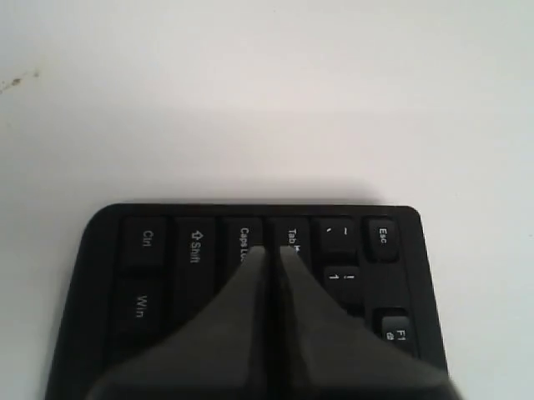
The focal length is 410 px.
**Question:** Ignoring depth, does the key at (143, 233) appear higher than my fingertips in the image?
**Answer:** Yes

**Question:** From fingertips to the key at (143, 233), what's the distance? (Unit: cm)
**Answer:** Approximately 6.6 centimeters

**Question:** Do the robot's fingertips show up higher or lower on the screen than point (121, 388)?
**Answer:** Higher

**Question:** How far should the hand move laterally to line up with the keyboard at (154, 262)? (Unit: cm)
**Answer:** Left by 4.3 centimeters

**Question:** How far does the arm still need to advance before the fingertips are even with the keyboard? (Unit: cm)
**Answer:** Approximately 3.5 centimeters

